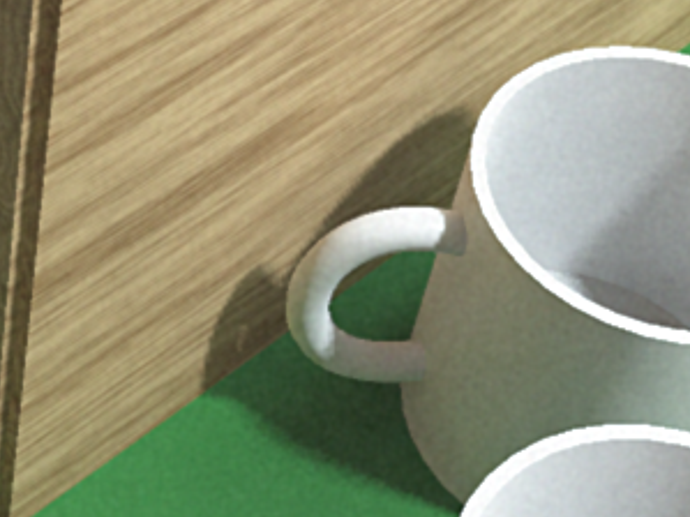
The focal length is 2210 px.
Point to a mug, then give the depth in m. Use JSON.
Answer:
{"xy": [628, 231], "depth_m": 0.582}

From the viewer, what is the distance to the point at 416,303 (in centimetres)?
58.7

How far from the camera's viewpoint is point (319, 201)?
535 millimetres

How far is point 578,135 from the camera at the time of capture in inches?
21.83

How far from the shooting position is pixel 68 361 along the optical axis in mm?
485

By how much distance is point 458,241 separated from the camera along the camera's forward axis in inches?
19.95

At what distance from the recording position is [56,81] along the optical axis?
15.94 inches
